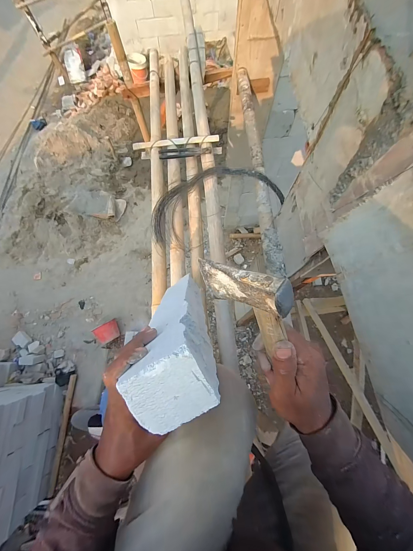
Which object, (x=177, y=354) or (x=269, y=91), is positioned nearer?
(x=177, y=354)

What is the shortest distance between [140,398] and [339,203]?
0.53 m

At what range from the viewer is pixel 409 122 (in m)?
0.32

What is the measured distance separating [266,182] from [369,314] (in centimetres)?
73.8

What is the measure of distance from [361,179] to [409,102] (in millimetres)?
120

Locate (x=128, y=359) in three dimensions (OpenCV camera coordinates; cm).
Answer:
(-8.8, 9.3, 24.5)

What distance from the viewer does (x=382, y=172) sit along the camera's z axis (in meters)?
0.37

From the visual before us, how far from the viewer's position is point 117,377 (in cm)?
23.7

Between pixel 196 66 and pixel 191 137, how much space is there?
57.5 cm

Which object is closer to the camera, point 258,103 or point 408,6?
point 408,6

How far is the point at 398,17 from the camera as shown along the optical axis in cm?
37.5

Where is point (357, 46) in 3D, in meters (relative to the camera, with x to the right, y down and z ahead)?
(0.263, -0.403, 0.391)

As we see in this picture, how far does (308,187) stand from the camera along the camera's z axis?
0.62 m

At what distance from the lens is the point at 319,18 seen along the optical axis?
19.83 inches

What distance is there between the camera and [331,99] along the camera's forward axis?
1.565 feet

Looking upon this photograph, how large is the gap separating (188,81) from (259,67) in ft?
1.32

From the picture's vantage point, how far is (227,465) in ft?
0.89

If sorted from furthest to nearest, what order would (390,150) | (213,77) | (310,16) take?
(213,77)
(310,16)
(390,150)

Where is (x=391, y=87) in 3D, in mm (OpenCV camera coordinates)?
(281, -286, 342)

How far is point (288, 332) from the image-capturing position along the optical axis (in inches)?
9.88

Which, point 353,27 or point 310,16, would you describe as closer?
point 353,27

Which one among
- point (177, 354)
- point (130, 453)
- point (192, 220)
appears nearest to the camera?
point (177, 354)

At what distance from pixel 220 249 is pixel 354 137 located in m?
0.52
